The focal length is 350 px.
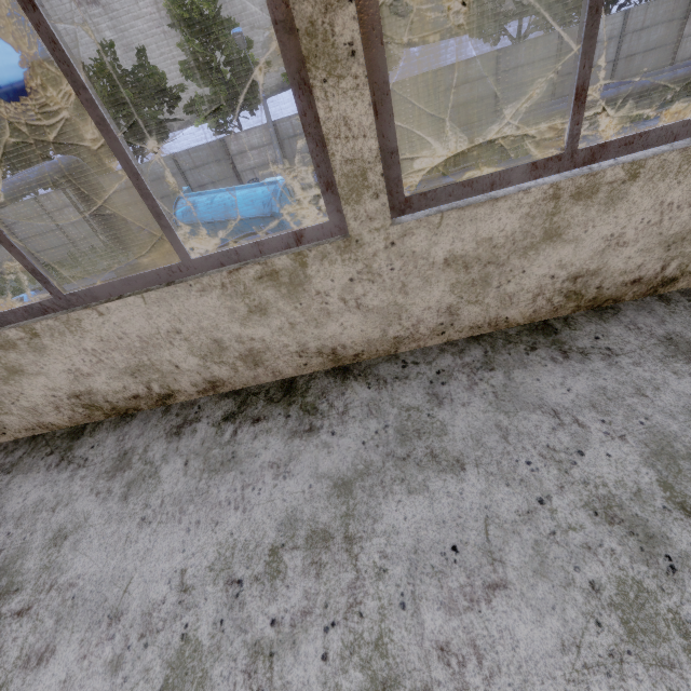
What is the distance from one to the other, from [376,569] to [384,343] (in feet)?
3.78

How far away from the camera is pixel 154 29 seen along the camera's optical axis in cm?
6056

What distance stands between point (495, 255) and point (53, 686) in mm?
2566

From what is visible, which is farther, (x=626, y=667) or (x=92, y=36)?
(x=92, y=36)

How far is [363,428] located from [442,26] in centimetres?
9452

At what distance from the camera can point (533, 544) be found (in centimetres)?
125

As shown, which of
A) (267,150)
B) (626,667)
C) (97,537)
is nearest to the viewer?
(626,667)

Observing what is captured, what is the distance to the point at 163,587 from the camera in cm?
146

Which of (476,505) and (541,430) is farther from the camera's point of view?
(541,430)

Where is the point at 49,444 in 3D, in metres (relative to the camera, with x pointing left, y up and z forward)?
(1.99, -0.66, 2.31)

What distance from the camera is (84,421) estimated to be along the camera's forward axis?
2365 millimetres

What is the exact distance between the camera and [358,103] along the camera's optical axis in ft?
4.19

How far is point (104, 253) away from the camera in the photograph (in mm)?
20656

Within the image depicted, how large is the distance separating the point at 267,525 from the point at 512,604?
0.99m

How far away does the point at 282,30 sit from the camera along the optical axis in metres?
1.15

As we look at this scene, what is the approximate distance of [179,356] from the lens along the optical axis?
204 cm

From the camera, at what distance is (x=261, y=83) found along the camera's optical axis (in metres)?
21.2

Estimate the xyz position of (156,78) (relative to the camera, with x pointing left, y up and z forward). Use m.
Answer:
(11.11, 15.67, 20.27)

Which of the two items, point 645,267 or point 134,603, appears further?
point 645,267

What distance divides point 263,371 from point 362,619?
1.36m

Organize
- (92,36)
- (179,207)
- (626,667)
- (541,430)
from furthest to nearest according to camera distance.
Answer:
(92,36) → (179,207) → (541,430) → (626,667)

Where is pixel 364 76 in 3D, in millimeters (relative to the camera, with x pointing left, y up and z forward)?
(-67, 956, 1226)
